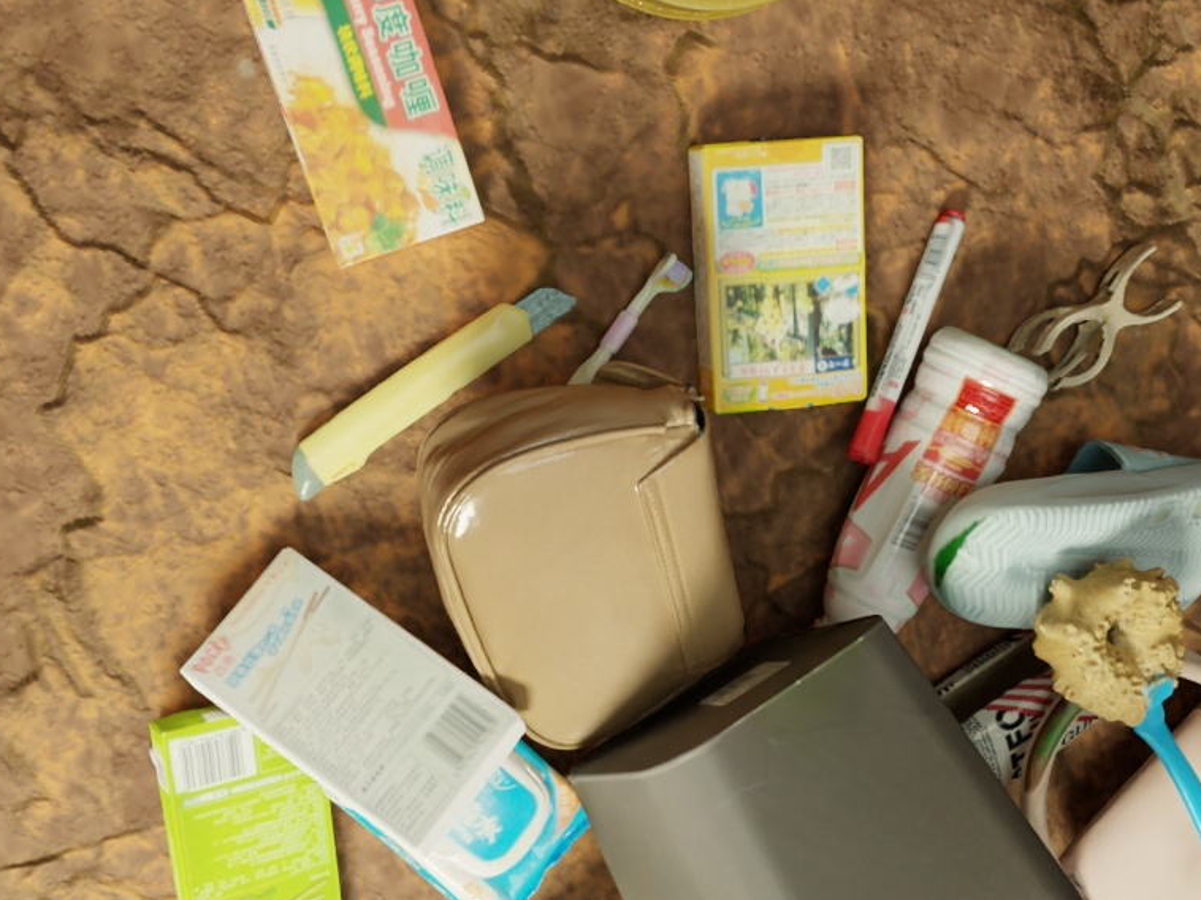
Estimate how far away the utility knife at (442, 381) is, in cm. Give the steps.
Edges: (293, 482), (553, 288)
Real size across the line of sight: about 16.8 cm
Size in pixels = sqrt((553 - 293)^2 + (482 - 288)^2) = 324 px
Focal length: about 1450 px
Depth = focal length * real size / size in pixels = 1450 * 16.8 / 324 = 75.2 cm
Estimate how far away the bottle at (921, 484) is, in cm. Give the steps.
Edges: (977, 336), (842, 622)
Real size across the line of sight: about 17.4 cm
Size in pixels = sqrt((977 - 842)^2 + (622 - 336)^2) = 316 px
Depth = focal length * real size / size in pixels = 1450 * 17.4 / 316 = 79.8 cm
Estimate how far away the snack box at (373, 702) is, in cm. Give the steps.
Edges: (230, 611), (478, 791)
Real size across the line of sight: about 15.4 cm
Size in pixels = sqrt((478 - 230)^2 + (791 - 611)^2) = 306 px
Depth = focal length * real size / size in pixels = 1450 * 15.4 / 306 = 73.0 cm
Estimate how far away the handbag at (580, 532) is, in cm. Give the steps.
Edges: (512, 390), (607, 740)
Real size across the line of sight: about 18.2 cm
Size in pixels = sqrt((607 - 512)^2 + (740 - 390)^2) = 363 px
Depth = focal length * real size / size in pixels = 1450 * 18.2 / 363 = 72.7 cm
